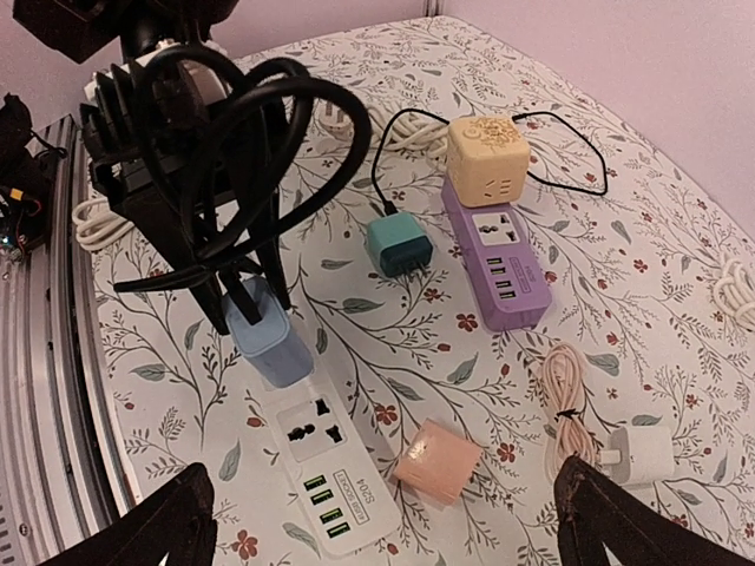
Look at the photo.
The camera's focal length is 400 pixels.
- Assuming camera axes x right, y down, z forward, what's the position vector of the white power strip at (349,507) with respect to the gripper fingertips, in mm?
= (-18, 76, 110)
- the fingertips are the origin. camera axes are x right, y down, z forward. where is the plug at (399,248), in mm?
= (15, -78, 221)
